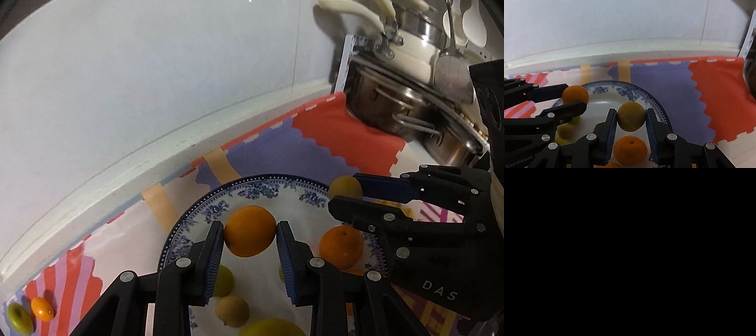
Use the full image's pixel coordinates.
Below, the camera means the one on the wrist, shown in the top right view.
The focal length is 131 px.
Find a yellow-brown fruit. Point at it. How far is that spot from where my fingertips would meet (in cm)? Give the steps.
Where the fingertips would meet: at (631, 112), depth: about 12.9 cm
Yellow-brown fruit: at (631, 116), depth: about 10.5 cm
Ahead = object depth - fingertip depth = 10.5 - 12.9 = -2.4 cm
Right of the fingertips: about -0.1 cm
Down from the fingertips: about -0.3 cm
Distance = sqrt(ahead^2 + right^2 + down^2) = sqrt((-2.4)^2 + (-0.1)^2 + (-0.3)^2) = 2.4 cm
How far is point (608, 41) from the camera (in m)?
0.260
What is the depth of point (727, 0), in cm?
17.7
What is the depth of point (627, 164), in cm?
12.9
